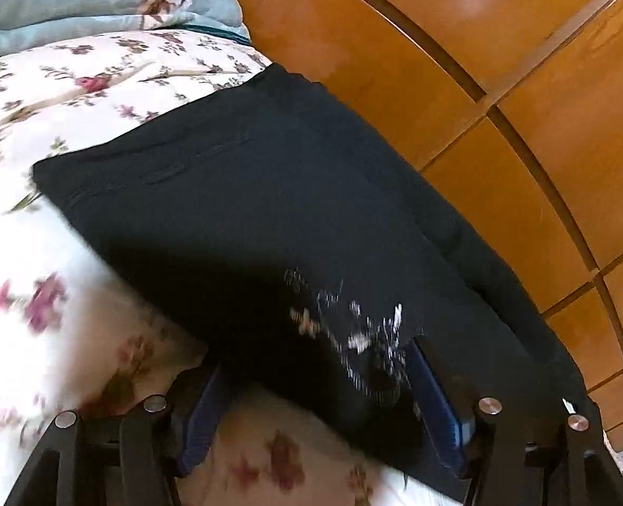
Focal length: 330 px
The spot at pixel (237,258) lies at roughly 5.0 in from the camera.
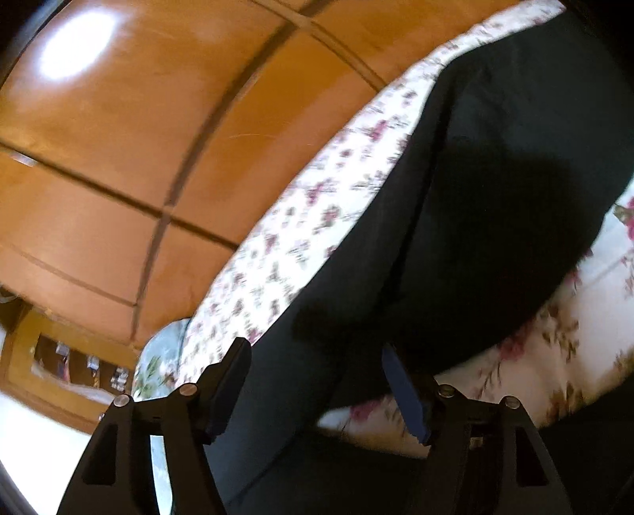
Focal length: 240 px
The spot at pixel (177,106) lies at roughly 9.4 in from the camera.
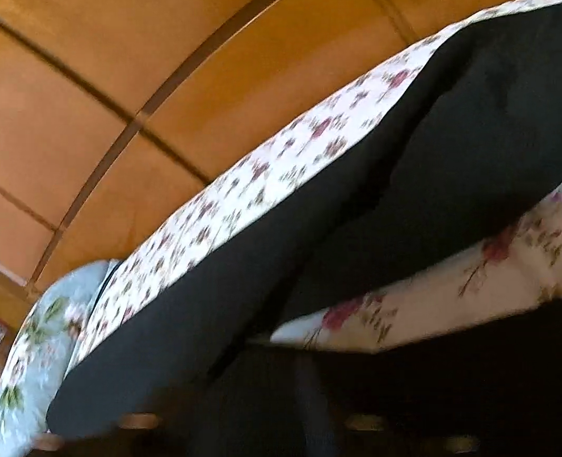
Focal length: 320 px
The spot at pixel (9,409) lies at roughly 15.5 in from the camera.
